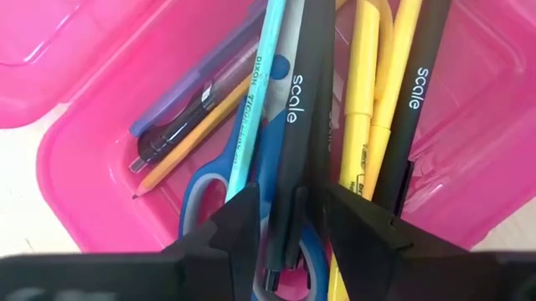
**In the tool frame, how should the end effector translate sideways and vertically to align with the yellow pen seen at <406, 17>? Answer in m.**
0.043 m to the right, 0.067 m up

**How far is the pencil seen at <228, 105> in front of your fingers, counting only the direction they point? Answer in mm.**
32 mm

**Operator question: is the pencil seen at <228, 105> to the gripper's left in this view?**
yes

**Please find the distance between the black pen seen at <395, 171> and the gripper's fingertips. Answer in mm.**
41 mm

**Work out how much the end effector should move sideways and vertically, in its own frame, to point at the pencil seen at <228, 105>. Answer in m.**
0.029 m to the left, 0.030 m up

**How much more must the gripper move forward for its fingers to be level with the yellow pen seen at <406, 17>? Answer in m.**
0.019 m

